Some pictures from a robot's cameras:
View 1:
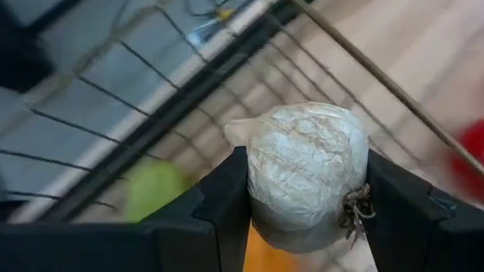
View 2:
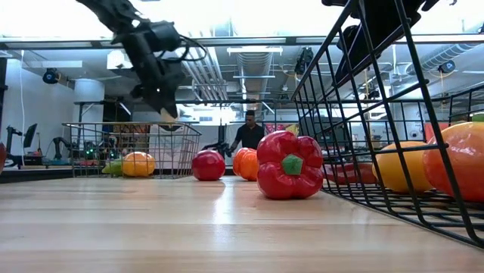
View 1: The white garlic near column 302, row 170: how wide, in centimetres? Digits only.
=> 3.7
